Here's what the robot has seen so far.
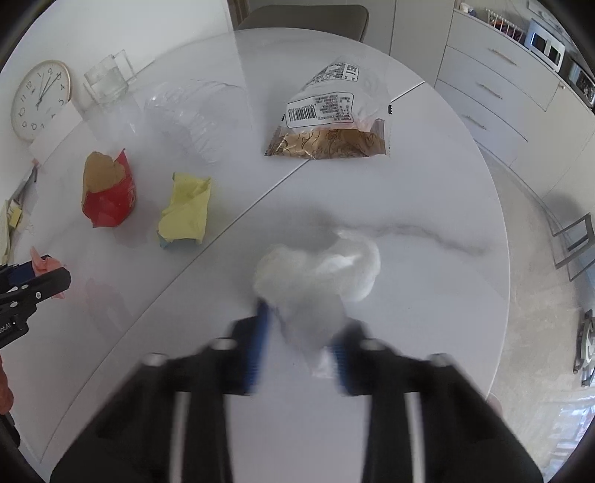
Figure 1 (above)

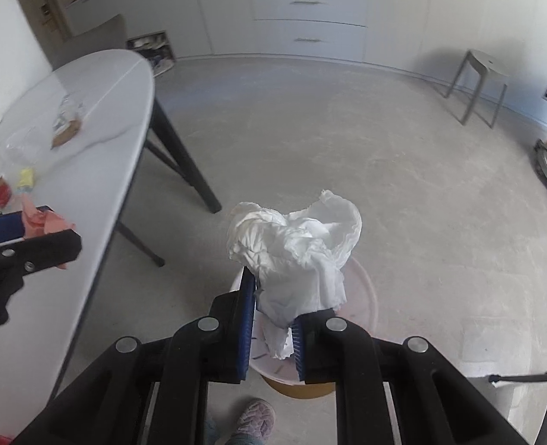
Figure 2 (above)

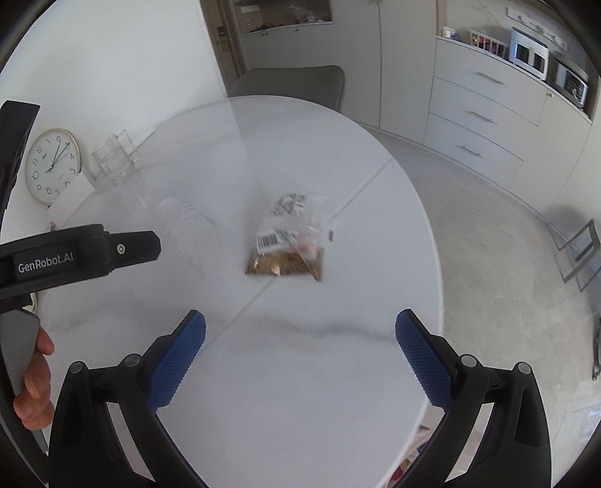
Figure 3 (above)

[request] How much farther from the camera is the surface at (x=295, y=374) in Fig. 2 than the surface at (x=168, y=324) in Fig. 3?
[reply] 16.9 cm
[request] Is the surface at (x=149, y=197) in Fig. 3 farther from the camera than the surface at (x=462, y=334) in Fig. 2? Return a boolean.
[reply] false
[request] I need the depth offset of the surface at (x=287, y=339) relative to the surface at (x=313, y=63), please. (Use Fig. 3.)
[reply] -134.8 cm
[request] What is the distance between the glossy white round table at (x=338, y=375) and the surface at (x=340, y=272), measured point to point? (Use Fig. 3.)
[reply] 11.1 cm
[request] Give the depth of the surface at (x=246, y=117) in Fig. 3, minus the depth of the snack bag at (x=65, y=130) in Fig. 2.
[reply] 16.5 cm
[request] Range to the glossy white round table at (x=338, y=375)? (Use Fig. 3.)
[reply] 19.1 cm
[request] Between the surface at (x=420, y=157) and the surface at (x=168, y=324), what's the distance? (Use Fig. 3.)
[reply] 185.4 cm
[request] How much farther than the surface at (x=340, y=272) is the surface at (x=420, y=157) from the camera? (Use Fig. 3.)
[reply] 125.7 cm
